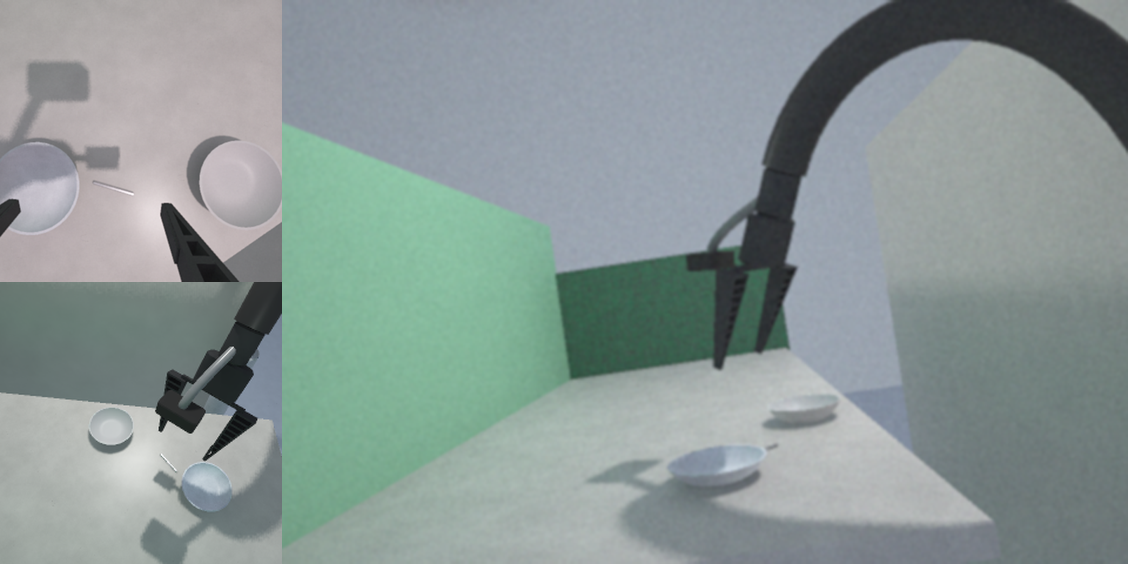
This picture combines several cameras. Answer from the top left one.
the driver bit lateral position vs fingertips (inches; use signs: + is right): +0.4
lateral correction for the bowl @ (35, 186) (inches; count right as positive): -3.8
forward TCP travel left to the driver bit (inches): 4.0
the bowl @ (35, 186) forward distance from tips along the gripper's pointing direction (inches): 3.9
